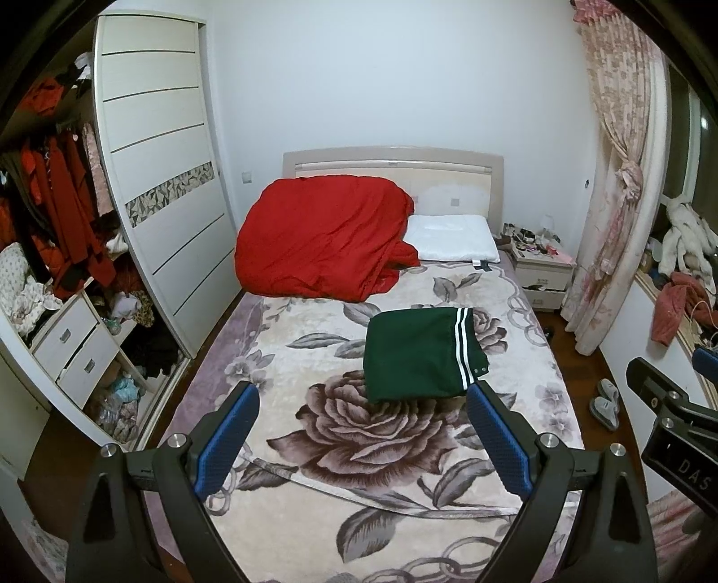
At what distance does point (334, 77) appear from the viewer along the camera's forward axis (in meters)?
1.153

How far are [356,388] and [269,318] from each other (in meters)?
0.468

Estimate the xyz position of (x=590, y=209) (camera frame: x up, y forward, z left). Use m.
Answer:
(0.594, 1.257, -1.498)

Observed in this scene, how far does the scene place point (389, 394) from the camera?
2.090 feet

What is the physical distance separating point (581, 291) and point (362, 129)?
163.2cm

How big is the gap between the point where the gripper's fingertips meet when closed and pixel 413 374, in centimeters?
56.3

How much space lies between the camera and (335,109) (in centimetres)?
127.6

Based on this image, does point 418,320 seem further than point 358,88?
No

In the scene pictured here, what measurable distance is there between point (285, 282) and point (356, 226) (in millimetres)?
372

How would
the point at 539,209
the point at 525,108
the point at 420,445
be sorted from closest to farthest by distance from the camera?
1. the point at 420,445
2. the point at 525,108
3. the point at 539,209

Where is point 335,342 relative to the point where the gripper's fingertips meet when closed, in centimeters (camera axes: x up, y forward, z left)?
(-10.4, 75.3, 8.8)

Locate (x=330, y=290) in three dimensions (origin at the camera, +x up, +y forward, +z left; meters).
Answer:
(0.037, 1.050, 0.126)

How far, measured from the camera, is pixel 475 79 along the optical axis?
3.438 ft

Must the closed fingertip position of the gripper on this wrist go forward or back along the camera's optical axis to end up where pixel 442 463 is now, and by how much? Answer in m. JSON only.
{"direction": "forward", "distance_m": 0.399}

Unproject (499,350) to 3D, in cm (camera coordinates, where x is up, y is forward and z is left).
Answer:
(-15.9, 77.5, -42.9)

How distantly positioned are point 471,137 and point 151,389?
2.253 m

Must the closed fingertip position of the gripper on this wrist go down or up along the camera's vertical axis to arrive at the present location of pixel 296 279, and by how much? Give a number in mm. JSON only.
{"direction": "up", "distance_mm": 115}

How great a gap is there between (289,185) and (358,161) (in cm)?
42.5

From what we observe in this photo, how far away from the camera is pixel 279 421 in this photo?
0.664 m

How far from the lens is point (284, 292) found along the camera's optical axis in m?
1.090

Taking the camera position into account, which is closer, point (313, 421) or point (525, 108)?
point (313, 421)

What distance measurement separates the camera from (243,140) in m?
1.406

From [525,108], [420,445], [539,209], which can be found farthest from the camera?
[539,209]

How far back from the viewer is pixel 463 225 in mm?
1291

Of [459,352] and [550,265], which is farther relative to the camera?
[550,265]

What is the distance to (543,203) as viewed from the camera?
54.26 inches

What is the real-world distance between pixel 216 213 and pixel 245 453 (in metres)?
1.435
